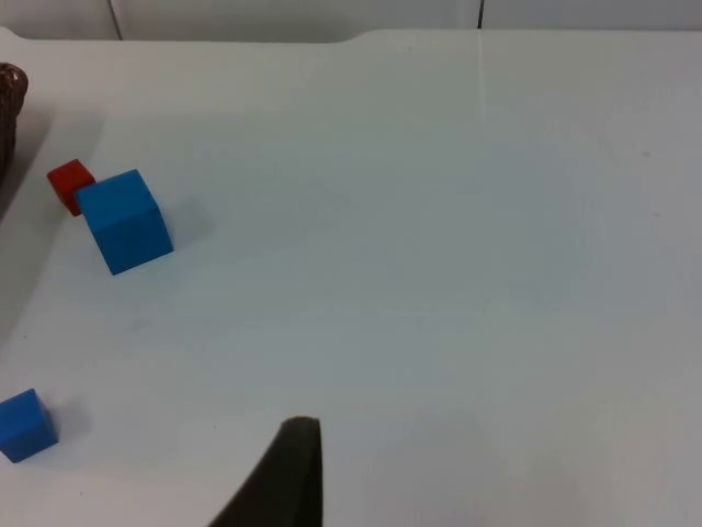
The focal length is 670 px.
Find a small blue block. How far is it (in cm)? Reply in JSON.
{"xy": [117, 205], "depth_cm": 48.9}
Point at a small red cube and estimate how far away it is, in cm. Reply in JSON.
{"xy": [71, 176], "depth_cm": 54.3}
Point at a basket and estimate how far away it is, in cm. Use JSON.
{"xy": [20, 82], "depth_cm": 56.2}
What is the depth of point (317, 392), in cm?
44.0
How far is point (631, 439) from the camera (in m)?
0.413
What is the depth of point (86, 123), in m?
0.636
